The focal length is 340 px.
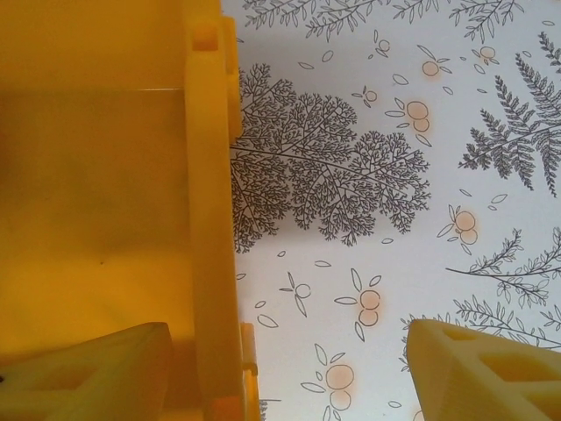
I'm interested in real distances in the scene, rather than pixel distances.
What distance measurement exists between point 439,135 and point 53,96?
0.184m

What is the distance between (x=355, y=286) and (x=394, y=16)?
0.457ft

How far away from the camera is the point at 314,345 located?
15.4 centimetres

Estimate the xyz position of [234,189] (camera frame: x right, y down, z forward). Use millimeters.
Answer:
(-23, -10, 158)

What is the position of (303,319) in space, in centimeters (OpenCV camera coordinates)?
(0.9, 4.9, 15.5)

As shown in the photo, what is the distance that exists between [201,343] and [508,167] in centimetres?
17.1

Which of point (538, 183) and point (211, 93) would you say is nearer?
point (211, 93)

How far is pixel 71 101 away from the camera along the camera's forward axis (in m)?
0.154

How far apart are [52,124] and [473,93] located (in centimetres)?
20.5

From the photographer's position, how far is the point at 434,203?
0.166m

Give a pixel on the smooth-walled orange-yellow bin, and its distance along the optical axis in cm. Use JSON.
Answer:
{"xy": [88, 175], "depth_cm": 15.1}

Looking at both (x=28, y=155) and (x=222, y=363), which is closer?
(x=222, y=363)

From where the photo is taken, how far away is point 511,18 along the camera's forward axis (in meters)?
0.182

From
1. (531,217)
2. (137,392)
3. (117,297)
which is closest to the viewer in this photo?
(137,392)

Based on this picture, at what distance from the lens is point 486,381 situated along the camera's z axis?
0.198 feet

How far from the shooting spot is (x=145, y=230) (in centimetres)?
15.1

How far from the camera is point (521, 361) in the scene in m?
0.070

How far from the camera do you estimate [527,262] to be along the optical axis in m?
0.167
